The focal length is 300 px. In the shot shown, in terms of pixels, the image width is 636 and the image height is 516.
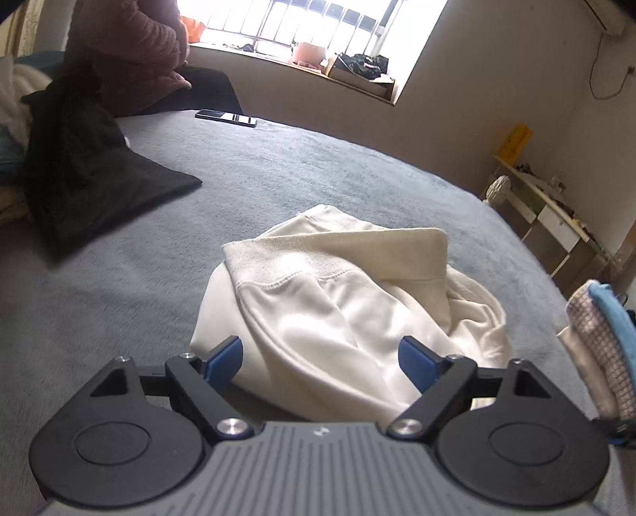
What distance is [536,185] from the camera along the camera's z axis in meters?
1.329

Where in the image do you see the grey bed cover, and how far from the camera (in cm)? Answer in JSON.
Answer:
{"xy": [278, 179], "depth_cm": 52.1}

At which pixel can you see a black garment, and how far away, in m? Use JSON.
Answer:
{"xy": [91, 186], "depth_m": 0.302}

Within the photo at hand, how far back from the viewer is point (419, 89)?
134.2cm

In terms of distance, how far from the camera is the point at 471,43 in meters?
1.134

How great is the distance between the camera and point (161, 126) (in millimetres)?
552

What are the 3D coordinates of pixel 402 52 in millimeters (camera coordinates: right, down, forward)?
(510, -1337, 1402)

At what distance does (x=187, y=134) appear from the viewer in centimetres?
55.8

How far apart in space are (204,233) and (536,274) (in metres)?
0.882

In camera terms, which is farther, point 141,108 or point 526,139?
point 526,139

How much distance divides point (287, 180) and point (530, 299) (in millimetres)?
614

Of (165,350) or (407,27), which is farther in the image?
(407,27)

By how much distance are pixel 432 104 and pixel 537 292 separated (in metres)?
1.256

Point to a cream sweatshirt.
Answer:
(338, 301)

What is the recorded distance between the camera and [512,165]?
149.0cm

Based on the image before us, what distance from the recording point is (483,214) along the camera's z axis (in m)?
0.903

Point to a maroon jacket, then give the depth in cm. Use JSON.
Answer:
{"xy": [131, 52], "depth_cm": 43.1}

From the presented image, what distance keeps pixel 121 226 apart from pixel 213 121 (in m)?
0.498

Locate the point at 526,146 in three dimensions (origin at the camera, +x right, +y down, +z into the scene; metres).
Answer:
(1.385, -0.841, 1.497)

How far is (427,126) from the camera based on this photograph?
1.474 meters

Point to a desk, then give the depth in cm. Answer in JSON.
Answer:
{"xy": [549, 206], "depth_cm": 119.3}

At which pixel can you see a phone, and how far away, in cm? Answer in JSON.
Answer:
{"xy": [225, 118], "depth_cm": 69.8}

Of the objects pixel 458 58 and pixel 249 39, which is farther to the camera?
pixel 249 39
